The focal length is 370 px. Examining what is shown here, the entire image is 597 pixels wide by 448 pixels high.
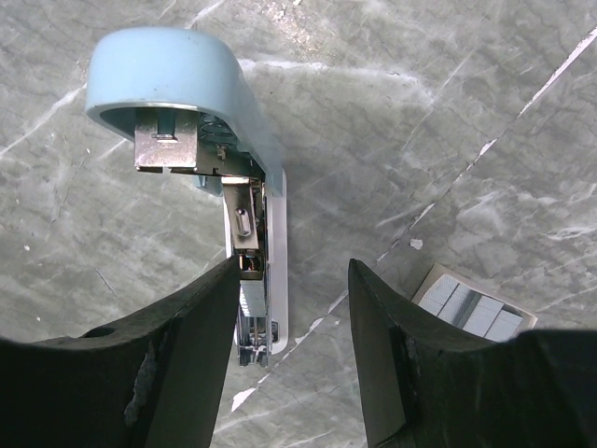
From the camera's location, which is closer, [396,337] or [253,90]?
[396,337]

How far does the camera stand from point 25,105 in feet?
0.578

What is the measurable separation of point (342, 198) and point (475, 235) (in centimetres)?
7.0

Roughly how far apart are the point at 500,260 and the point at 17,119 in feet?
0.828

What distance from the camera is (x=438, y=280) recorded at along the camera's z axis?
18.3 centimetres

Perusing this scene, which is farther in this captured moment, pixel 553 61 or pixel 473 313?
pixel 473 313

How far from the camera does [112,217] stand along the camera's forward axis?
0.191 m

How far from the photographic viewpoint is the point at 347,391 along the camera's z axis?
0.217 meters

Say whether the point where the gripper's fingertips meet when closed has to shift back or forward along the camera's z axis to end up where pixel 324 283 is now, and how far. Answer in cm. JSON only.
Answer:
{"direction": "forward", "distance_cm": 4.8}

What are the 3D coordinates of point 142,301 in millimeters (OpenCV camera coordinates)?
(-91, 45, 205)

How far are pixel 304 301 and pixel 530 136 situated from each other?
0.138 metres

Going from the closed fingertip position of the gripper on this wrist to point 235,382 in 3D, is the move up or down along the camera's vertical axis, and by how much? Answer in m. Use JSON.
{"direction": "down", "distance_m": 0.077}

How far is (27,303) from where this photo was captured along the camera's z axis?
0.209m

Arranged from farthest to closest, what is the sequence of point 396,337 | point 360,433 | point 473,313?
point 360,433
point 473,313
point 396,337

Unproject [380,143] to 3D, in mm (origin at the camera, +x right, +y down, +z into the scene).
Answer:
(36, -37, 174)

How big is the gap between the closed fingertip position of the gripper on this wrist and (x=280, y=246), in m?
0.040

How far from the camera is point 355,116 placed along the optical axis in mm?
171

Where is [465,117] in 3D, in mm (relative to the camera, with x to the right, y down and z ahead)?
(74, -48, 169)

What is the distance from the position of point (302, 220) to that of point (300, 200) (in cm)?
1.1

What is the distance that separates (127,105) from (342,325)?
169mm

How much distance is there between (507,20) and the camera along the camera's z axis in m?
0.156

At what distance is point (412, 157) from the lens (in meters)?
0.175

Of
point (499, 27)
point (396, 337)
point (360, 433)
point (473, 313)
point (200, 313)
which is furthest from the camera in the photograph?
point (360, 433)

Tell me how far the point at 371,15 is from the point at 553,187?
0.389 feet

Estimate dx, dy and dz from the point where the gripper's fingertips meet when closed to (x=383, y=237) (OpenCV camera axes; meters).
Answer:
(0.046, -0.010, 0.039)

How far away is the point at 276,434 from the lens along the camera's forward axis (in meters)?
0.229

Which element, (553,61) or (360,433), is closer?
(553,61)
